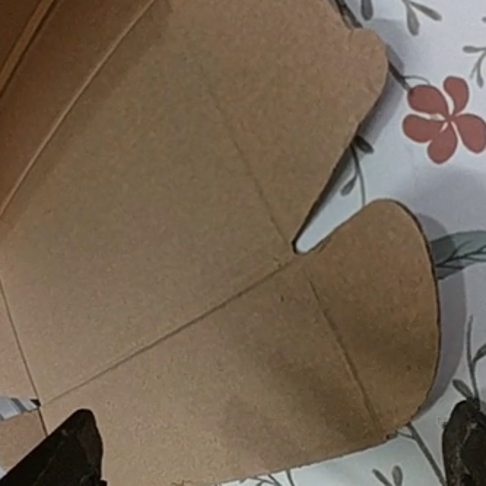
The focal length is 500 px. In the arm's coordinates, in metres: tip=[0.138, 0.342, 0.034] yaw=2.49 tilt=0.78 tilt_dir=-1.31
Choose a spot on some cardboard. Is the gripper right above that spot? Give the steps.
Cardboard: at (139, 137)
Where the gripper would land: (330, 398)
Offset right in the picture ≈ -0.067 m
Offset up in the picture ≈ 0.067 m
Picture right, in the arm's axes = (cos(yaw), sin(yaw)) = (cos(2.49), sin(2.49)) = (-0.795, 0.606)
Picture up, in the arm's axes = (-sin(yaw), cos(yaw)) = (-0.606, -0.795)
Move = offset right × picture right + offset up × picture up = -0.067 × (-0.795, 0.606) + 0.067 × (-0.606, -0.795) = (0.013, -0.094) m
Goal = tip + move = (0.138, 0.342) + (0.013, -0.094) = (0.151, 0.248) m
Length of the move = √(0.013² + (-0.094)²) = 0.095 m
Lined up (within 0.02 m)? 0.095 ≥ 0.02, so no
